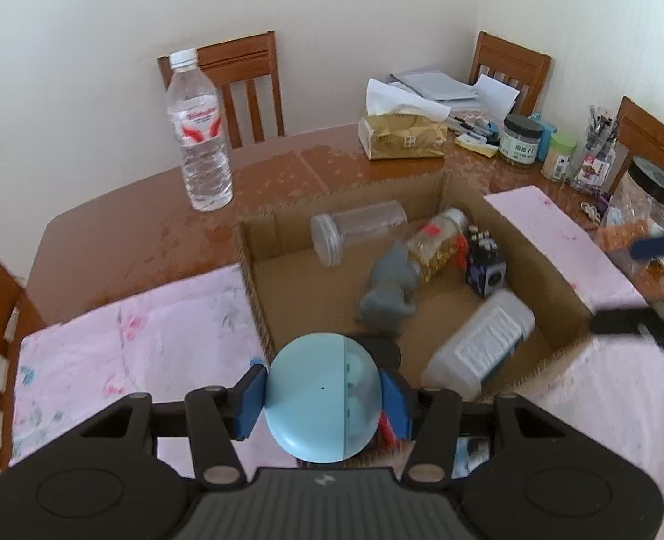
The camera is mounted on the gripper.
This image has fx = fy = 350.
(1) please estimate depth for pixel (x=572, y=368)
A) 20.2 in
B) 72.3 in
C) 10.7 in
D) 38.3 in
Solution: C) 10.7 in
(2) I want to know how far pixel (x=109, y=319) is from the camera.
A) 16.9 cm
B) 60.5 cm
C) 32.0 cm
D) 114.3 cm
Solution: C) 32.0 cm
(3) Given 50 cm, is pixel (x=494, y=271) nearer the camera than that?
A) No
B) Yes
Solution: B) Yes
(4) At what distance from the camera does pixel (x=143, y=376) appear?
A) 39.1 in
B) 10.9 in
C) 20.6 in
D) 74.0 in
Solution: B) 10.9 in
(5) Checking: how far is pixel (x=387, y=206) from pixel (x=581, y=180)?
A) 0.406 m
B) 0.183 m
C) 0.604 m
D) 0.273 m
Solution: A) 0.406 m
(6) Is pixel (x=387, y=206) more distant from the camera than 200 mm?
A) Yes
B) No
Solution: A) Yes
